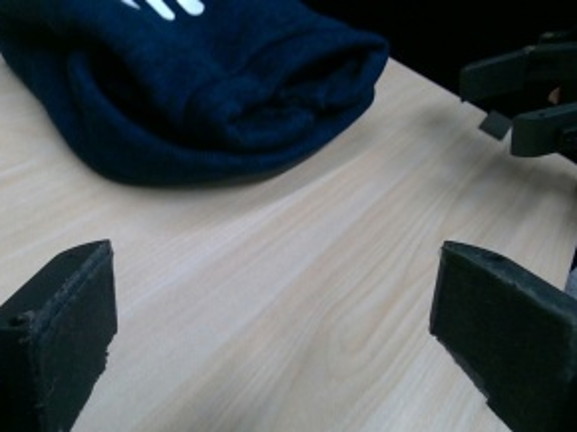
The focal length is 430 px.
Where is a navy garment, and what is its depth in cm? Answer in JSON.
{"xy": [193, 80], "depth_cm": 20.2}
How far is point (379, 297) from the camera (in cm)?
19.5
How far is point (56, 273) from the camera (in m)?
0.079
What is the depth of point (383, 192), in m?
0.252
